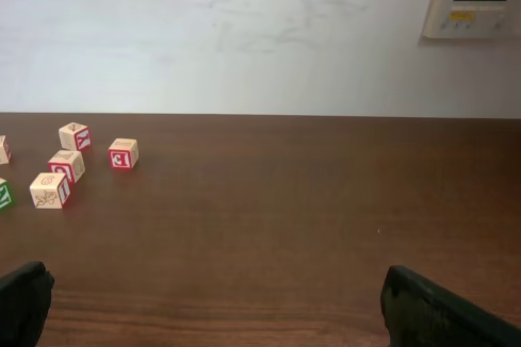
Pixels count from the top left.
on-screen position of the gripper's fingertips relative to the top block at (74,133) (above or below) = Below.
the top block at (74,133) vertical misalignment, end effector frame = Down 10 centimeters.
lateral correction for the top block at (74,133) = Left.
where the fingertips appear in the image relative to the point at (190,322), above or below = Above.
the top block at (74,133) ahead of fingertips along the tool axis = 38 centimeters.
